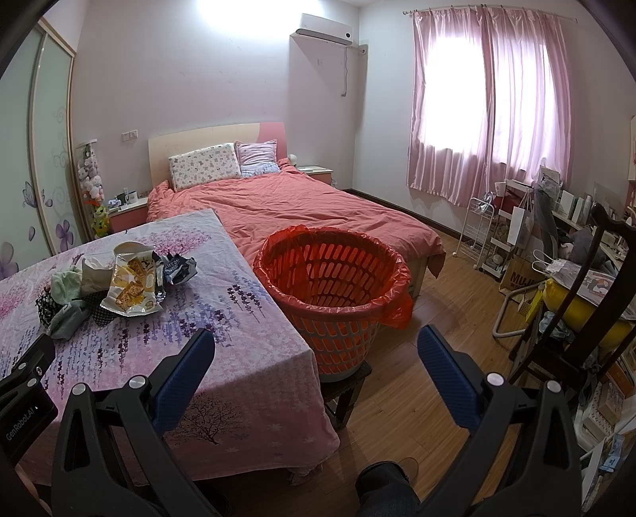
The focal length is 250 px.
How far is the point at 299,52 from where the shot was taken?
211.3cm

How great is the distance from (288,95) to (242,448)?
3.000 meters

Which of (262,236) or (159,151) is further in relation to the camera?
(159,151)

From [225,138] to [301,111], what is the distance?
0.987 meters

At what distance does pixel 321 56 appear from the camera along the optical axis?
227.2 centimetres

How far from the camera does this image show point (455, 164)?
203.1 centimetres

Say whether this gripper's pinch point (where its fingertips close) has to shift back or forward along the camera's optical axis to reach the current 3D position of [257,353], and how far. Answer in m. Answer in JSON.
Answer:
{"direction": "forward", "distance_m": 0.122}

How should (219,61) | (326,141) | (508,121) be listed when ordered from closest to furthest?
(508,121) < (219,61) < (326,141)

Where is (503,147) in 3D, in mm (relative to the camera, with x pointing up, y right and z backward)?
(972, 1605, -1520)

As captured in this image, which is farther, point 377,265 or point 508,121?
point 508,121

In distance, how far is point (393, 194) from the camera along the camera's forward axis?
2.909m

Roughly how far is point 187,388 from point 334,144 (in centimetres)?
332.1

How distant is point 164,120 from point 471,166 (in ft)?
9.768

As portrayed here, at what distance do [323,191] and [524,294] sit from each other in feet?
5.654

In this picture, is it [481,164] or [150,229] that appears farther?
[481,164]

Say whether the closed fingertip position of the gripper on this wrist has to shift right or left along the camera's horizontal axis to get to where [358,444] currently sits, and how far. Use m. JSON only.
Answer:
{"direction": "right", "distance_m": 0.146}

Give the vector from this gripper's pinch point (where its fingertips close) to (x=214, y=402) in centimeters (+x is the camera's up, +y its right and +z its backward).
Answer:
(-11.4, -11.0, -8.0)

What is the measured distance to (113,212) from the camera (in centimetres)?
158.9

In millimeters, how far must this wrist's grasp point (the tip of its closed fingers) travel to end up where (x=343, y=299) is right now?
491

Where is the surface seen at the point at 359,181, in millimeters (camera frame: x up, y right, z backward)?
(1103, 575, -3328)

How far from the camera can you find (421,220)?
2637mm

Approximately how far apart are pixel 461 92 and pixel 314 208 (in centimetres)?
190.9

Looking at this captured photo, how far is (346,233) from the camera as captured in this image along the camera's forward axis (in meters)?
0.547

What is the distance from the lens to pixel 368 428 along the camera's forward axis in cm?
76.0

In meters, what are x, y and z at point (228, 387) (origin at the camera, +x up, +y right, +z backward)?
(-0.131, -0.092, -0.216)

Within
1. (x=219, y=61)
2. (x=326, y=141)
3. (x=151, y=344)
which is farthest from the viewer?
(x=326, y=141)

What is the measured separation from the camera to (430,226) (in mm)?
2560
